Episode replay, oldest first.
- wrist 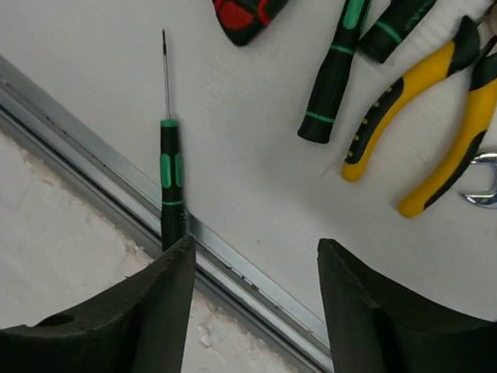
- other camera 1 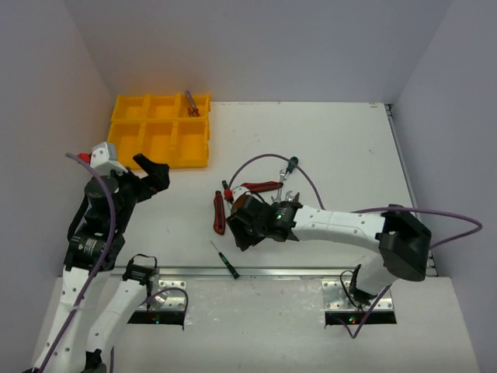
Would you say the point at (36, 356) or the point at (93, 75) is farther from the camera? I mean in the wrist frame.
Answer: The point at (93, 75).
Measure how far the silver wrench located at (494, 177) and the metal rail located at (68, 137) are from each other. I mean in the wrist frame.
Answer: 10.0 inches.
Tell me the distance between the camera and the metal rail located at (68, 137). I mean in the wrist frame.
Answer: 10.0 inches.
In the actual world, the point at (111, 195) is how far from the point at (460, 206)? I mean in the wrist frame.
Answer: 8.4 inches.
